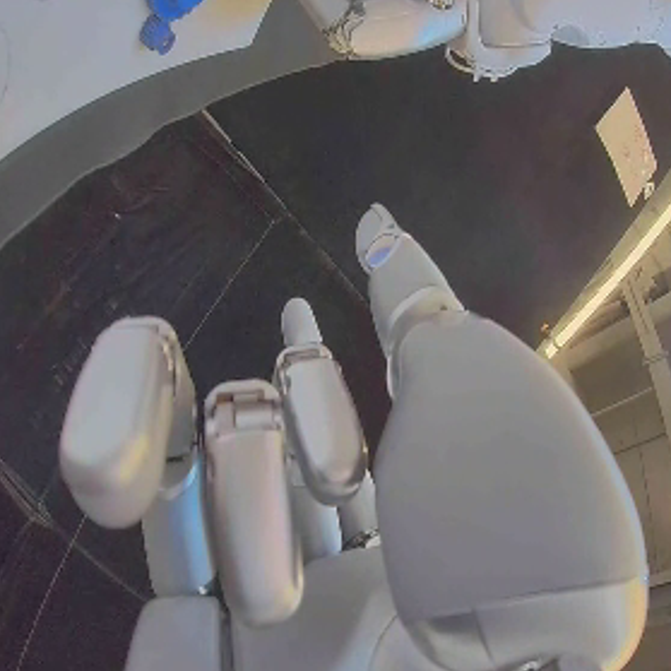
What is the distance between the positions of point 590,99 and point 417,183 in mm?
633

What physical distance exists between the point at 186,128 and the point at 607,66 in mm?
1278

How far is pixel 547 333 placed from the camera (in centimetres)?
105.3

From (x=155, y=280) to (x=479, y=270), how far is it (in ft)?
3.069

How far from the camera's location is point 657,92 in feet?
2.133

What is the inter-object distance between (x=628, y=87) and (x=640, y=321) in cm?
184.8

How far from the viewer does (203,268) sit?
31.11 inches

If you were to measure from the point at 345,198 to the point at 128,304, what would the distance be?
608 millimetres

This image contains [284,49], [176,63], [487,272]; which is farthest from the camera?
[487,272]

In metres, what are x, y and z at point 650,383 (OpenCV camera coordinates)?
(2.395, 0.281, 1.708)

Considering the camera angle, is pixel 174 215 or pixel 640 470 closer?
pixel 174 215

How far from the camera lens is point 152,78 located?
0.231m

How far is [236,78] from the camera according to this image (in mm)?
360

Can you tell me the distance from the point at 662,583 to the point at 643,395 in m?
1.214

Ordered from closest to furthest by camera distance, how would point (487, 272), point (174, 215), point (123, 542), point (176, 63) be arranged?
point (176, 63)
point (123, 542)
point (174, 215)
point (487, 272)

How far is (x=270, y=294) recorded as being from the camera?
0.900m

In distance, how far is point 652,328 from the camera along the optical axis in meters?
1.644

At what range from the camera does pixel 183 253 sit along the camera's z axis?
0.764 metres

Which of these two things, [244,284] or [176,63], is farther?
[244,284]

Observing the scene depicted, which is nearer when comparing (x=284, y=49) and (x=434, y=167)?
(x=284, y=49)

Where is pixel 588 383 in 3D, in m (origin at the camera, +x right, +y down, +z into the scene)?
(2.274, 0.342, 2.347)

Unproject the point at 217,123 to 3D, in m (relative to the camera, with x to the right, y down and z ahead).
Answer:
(-0.339, -0.461, 0.815)

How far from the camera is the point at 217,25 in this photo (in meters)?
0.251
